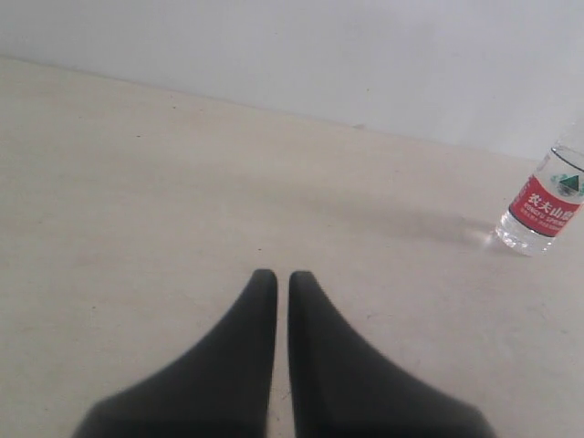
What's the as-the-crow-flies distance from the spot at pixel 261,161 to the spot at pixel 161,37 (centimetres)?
20.5 cm
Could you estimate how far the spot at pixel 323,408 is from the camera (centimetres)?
5.5 cm
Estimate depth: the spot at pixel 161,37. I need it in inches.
22.7 in
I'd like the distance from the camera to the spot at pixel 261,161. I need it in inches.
21.7 in
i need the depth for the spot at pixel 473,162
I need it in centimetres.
75.8 cm
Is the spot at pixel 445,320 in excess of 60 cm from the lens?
no
